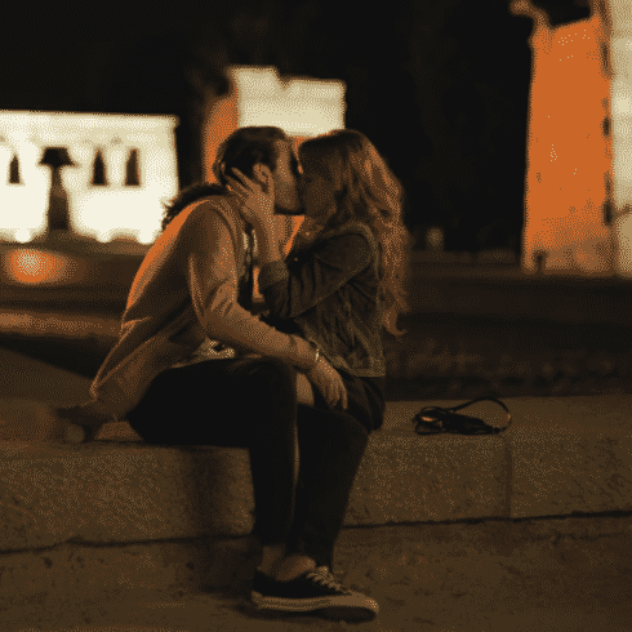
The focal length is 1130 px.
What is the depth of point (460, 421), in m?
4.270
